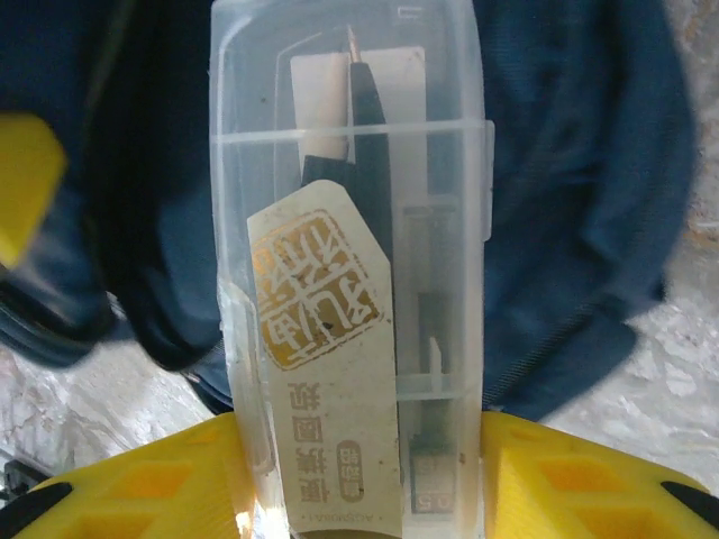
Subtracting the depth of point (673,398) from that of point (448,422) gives -13.1 cm.
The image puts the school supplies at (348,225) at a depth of 7.7 cm.
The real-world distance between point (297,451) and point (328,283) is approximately 3.2 cm.
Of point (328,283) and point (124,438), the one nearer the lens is point (328,283).
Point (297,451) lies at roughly 8.1 cm from the camera.
